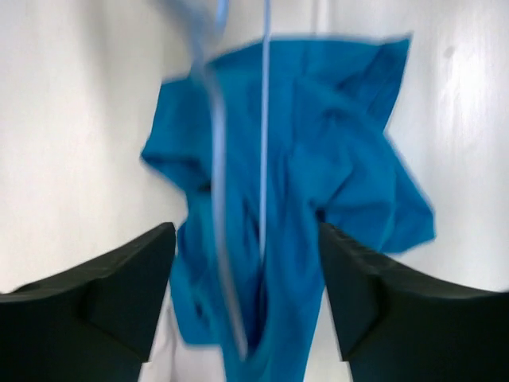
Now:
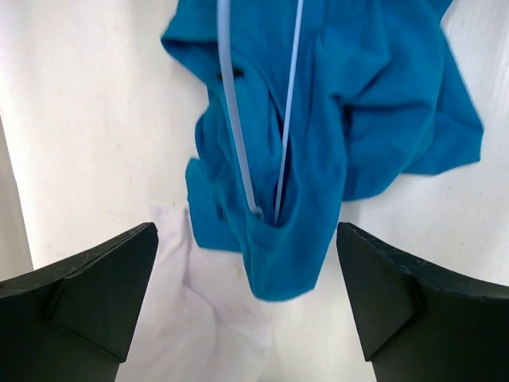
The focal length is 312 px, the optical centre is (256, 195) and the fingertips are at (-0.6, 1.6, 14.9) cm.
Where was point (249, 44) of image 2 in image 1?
[227, 160]
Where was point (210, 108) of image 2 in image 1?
[190, 217]
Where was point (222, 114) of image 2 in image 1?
[201, 223]
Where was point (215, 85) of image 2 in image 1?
[195, 196]
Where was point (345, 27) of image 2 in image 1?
[312, 146]
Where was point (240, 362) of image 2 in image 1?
out of view
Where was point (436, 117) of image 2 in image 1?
[395, 209]
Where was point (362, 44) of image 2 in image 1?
[329, 159]
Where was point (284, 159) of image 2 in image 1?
[262, 266]
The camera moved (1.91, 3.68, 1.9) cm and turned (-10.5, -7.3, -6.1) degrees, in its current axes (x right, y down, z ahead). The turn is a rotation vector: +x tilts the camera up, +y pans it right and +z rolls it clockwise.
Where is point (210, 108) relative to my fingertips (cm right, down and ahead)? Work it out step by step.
In image 1: (190, 217)
Lens distortion: small
Without the rotation = (190, 217) rotated by (10.5, 7.3, 6.1) degrees = (232, 155)
Disparity in y = 155 - 108 = 47 px
Pixels from centre = 155 - 195 = -40 px
Depth = (focal length × move down - pixels from centre × move ahead) / disparity = (312 × 3.68 - (-40) × 1.9) / 47 = (1148.16 - (-76)) / 47 = 1224.16 / 47 = 26.0 cm
Right of the camera = (x - centre x) × depth / focal length = (210 - 256) × 26.0 / 312 = -3.8 cm
Down from the camera = (y - centre y) × depth / focal length = (108 - 195) × 26.0 / 312 = -7.2 cm
Offset = (right, down, depth) - fingertips = (-3.8, -7.2, 26.0) - (-0.6, 1.6, 14.9) = (-3.2, -8.8, 11.1) cm
Between the fingers? no
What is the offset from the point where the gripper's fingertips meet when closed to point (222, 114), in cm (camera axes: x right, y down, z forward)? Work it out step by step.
In image 1: (201, 223)
Lens distortion: small
Without the rotation = (201, 223) rotated by (10.5, 7.3, 6.1) degrees = (242, 162)
Disparity in y = 162 - 114 = 48 px
Pixels from centre = 162 - 195 = -33 px
Depth = (focal length × move down - pixels from centre × move ahead) / disparity = (312 × 3.68 - (-33) × 1.9) / 48 = (1148.16 - (-62.7)) / 48 = 1210.86 / 48 = 25.2 cm
Right of the camera = (x - centre x) × depth / focal length = (222 - 256) × 25.2 / 312 = -2.7 cm
Down from the camera = (y - centre y) × depth / focal length = (114 - 195) × 25.2 / 312 = -6.5 cm
Offset = (right, down, depth) - fingertips = (-2.7, -6.5, 25.2) - (-0.6, 1.6, 14.9) = (-2.1, -8.1, 10.3) cm
Between the fingers? no
